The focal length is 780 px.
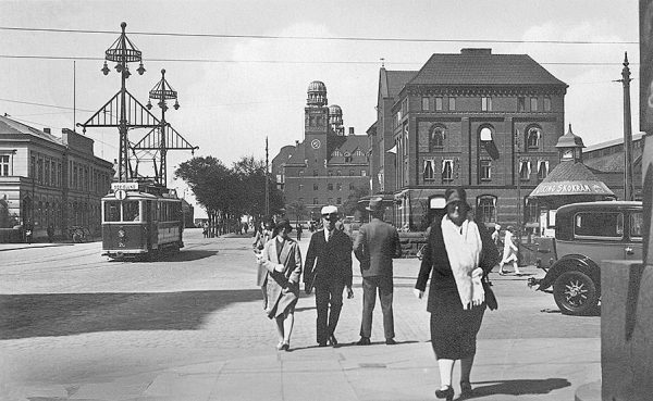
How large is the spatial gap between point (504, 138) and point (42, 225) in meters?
41.1

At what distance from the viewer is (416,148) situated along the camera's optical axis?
72875mm

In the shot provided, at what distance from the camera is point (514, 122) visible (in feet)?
236

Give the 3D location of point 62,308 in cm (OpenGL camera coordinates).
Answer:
(-503, -206, -1495)

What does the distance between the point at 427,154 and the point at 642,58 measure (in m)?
67.8

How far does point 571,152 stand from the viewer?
47844 mm

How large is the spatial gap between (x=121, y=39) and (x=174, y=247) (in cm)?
1183

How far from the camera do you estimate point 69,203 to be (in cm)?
7344

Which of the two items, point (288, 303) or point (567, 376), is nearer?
point (567, 376)

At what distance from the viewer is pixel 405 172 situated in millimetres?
76125

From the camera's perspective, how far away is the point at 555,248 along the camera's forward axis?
1452 cm

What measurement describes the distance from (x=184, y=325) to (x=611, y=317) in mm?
7927

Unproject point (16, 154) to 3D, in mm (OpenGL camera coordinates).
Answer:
(-24130, 3562, -61062)

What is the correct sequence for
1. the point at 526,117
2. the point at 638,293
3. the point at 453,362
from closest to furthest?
the point at 638,293
the point at 453,362
the point at 526,117

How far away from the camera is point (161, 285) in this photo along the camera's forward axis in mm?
20188

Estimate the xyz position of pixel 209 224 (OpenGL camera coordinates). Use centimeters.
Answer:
(-1055, -216, -7069)

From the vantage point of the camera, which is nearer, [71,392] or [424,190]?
[71,392]

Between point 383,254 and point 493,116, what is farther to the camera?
point 493,116

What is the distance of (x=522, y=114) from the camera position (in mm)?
71750

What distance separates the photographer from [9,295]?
57.9 ft

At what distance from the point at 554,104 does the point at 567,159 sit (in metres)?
25.9

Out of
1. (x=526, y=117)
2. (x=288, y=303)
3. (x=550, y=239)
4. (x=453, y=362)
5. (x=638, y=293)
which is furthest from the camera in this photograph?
(x=526, y=117)

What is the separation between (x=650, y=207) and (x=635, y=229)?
28.0 feet
